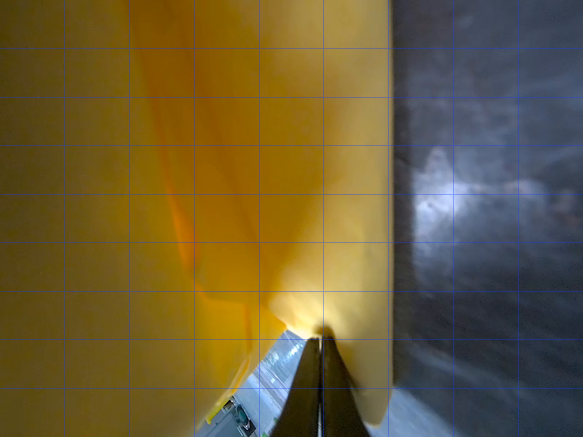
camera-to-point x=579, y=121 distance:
3 cm
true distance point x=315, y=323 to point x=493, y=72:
8 cm
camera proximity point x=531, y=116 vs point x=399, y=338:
Point x=531, y=116
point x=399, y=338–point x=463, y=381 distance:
2 cm
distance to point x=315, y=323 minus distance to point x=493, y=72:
6 cm
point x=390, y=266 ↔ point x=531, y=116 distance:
4 cm
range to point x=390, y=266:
6 cm
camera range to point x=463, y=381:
6 cm
